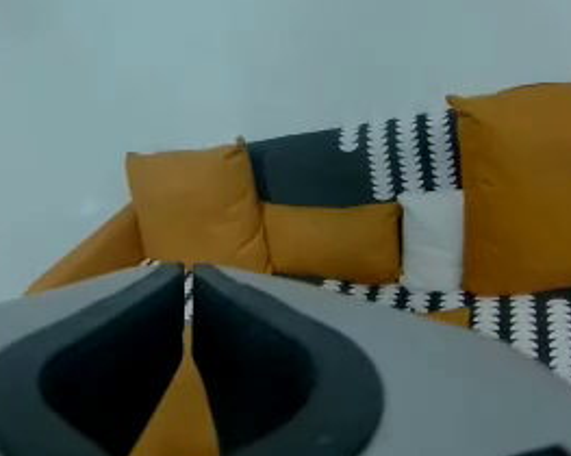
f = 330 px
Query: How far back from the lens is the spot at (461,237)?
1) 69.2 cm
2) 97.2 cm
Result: 1)
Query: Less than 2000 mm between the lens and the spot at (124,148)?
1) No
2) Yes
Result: 2)
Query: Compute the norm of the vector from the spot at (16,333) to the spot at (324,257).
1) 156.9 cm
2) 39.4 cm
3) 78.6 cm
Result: 3)
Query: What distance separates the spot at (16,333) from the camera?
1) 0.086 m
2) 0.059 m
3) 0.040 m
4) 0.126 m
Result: 2)
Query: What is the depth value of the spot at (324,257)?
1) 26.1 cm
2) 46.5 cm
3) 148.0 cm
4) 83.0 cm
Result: 4)
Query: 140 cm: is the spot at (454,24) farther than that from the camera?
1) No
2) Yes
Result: 1)
